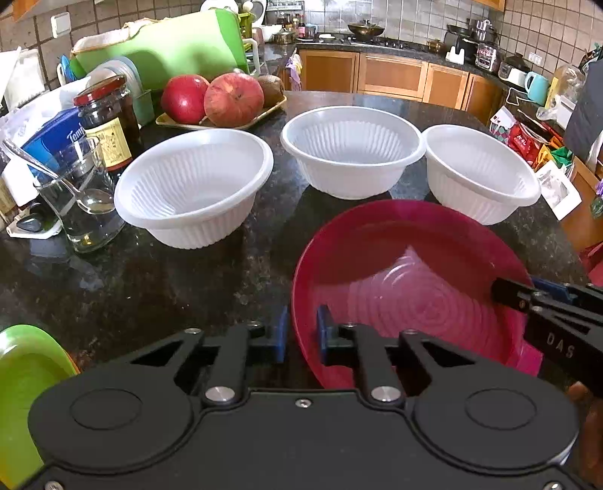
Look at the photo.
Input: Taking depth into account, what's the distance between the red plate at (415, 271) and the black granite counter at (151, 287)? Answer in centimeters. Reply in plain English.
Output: The direct distance between the red plate at (415, 271) and the black granite counter at (151, 287) works out to 20.1cm.
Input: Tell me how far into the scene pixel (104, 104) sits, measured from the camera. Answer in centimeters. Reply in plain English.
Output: The depth of pixel (104, 104) is 20.2cm.
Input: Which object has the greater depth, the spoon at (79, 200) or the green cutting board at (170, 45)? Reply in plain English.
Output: Between the spoon at (79, 200) and the green cutting board at (170, 45), the more distant from the lens is the green cutting board.
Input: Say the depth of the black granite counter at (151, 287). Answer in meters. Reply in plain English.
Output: From where the picture was taken, the black granite counter at (151, 287) is about 0.193m away.
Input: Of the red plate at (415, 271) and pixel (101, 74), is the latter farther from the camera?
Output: Yes
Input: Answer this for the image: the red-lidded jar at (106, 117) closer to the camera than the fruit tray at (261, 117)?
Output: Yes
